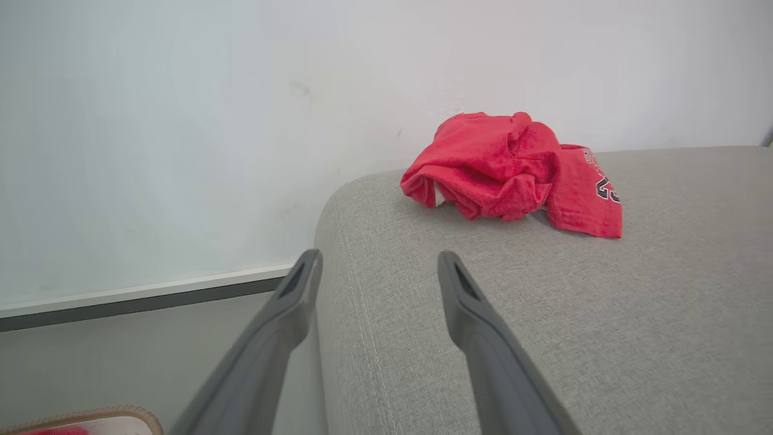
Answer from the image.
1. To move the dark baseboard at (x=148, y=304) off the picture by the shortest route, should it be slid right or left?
Left.
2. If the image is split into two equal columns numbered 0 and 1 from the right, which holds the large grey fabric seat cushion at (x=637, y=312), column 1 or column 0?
Column 0.
